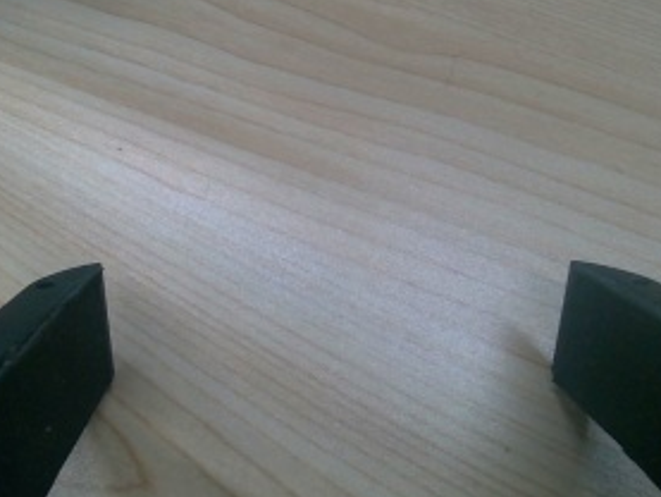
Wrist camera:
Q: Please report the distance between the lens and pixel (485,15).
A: 6.5 inches
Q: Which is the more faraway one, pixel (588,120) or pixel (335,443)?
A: Pixel (588,120)
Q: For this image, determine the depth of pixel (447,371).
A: 4.5 inches
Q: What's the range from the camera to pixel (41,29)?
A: 5.9 inches
